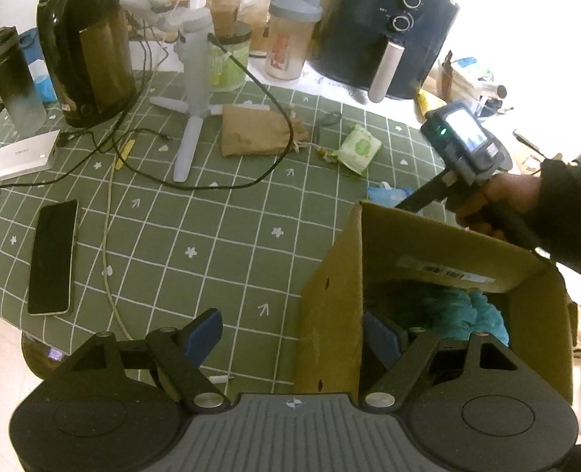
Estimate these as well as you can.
The distance from the camera to pixel column 343, row 204 minus the distance to pixel column 420, row 356 comes out to 32.7cm.
The distance from the camera to the cardboard box @ column 331, row 300 minus the distance to pixel column 356, row 283 comes out to 4.1cm.
The distance from the camera to pixel column 332, row 198 minus the distance to pixel column 303, row 321 comes out to 11.7cm.
The distance from the camera to pixel column 262, row 252 minus the distance to pixel column 268, row 337 comes out to 4.6cm.
The actual distance between pixel column 268, row 337 and the cardboard box @ column 331, row 300 is close to 12.5cm.
The distance from pixel column 356, row 283 to pixel column 262, row 252 is 19.5cm.
A straight line from pixel column 343, row 204 to pixel column 303, row 321 would be 18.6cm long.
